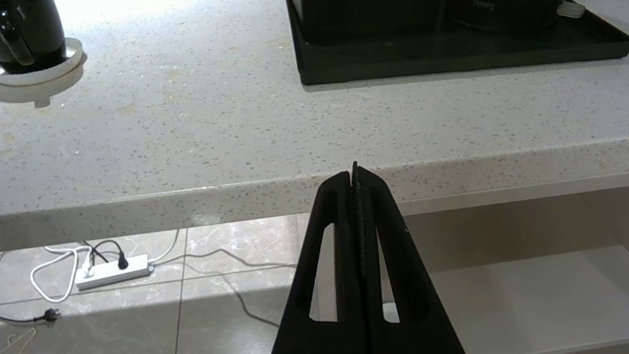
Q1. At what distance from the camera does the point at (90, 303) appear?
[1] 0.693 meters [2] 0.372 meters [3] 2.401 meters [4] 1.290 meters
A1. [4]

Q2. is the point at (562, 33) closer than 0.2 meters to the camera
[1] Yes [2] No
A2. [2]

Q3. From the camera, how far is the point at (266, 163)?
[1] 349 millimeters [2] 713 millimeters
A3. [1]

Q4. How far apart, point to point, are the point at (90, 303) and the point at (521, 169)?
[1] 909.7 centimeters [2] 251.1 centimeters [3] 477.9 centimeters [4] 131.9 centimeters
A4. [4]

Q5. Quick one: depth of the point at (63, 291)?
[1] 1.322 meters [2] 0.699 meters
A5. [1]

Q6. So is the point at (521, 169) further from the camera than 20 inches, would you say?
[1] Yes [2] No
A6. [2]

